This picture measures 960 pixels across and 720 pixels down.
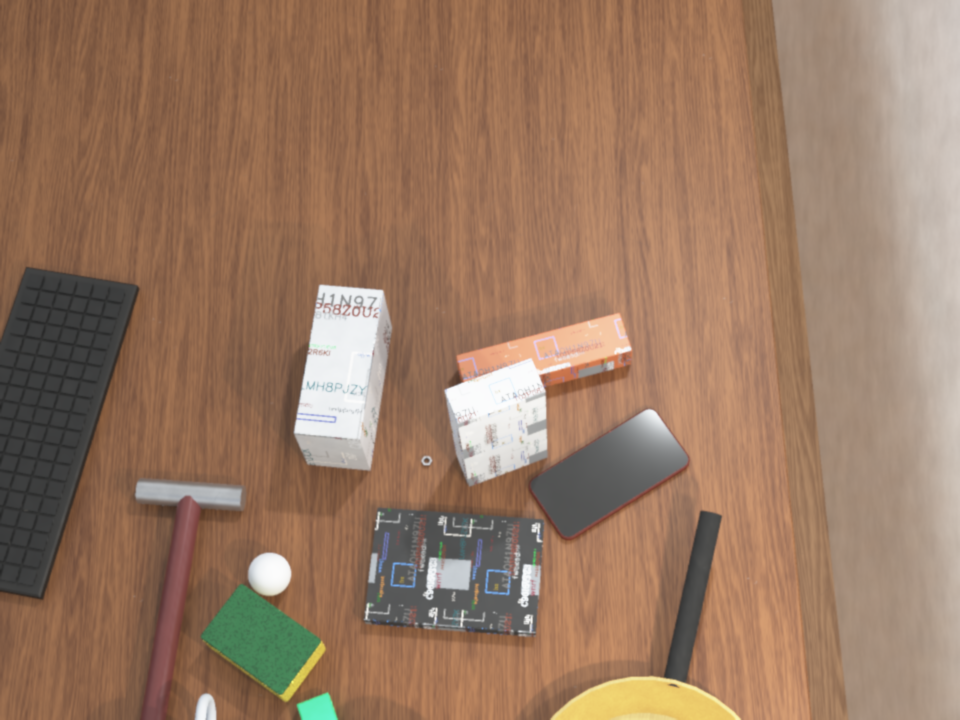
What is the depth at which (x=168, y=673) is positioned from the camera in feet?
5.21

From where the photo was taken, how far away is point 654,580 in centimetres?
162.1

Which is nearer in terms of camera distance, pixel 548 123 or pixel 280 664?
pixel 280 664

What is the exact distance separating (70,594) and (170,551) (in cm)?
11.4

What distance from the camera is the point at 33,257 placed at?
5.908 feet

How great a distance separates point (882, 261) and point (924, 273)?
22.0 cm

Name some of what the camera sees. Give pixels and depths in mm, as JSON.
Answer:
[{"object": "sponge", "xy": [263, 642], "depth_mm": 1575}, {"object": "ball", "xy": [269, 574], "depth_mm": 1600}]

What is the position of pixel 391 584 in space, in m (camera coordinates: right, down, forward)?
(-0.089, 0.226, 1.614)

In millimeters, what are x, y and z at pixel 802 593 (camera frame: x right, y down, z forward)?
(491, 355, 2441)

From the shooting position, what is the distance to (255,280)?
1776mm

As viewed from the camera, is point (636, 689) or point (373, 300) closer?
point (636, 689)

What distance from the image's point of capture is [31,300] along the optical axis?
1761mm

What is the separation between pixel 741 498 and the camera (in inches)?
64.96

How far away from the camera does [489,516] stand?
1637mm

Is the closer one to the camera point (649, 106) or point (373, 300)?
point (373, 300)

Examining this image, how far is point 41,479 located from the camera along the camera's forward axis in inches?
66.05

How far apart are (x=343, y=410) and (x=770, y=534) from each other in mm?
452

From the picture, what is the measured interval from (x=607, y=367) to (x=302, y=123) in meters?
0.47
